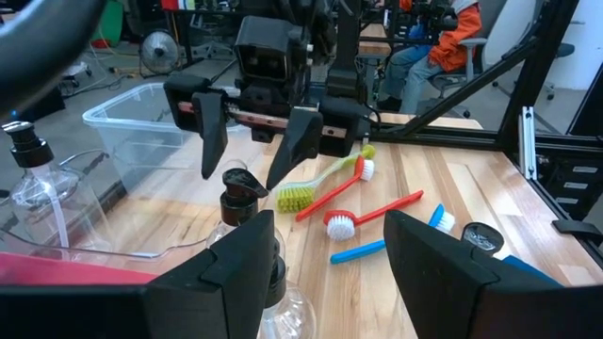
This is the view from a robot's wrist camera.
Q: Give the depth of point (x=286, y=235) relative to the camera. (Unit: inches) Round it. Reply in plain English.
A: It's 18 inches away.
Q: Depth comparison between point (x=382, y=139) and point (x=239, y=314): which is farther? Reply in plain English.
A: point (x=382, y=139)
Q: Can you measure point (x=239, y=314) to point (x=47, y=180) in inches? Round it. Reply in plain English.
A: Looks like 15 inches.
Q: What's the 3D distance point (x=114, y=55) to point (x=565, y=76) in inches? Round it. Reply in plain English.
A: Looks like 216 inches.
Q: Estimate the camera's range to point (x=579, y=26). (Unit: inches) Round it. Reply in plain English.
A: Looks like 112 inches.
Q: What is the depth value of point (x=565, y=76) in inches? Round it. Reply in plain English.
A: It's roughly 120 inches from the lens.
